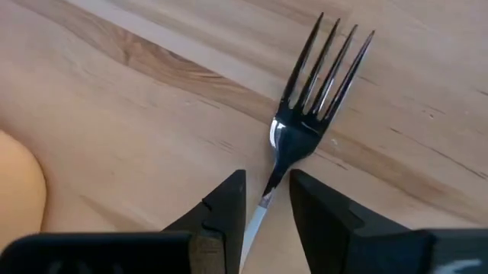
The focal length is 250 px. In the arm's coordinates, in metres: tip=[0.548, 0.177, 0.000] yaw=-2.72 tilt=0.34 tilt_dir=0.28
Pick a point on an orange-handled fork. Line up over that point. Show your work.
Orange-handled fork: at (297, 137)
Going straight down, the gripper lands at: (272, 178)
Error right in the image ≈ 0.010 m
Error up in the image ≈ 0.021 m
Image right, in the arm's axes = (cos(yaw), sin(yaw)) = (cos(-2.72), sin(-2.72)) = (-0.912, -0.409)
Image up, in the arm's axes = (-sin(yaw), cos(yaw)) = (0.409, -0.912)
Move = error right * image right + error up * image up = 0.010 * (-0.912, -0.409) + 0.021 * (0.409, -0.912) = (-0.001, -0.023) m
Goal = tip + move = (0.548, 0.177) + (-0.001, -0.023) = (0.547, 0.154) m
Length of the move = sqrt((-0.001)^2 + (-0.023)^2) = 0.023 m
Lined up before moving (within 0.02 m)? 0.023 >= 0.02, so no
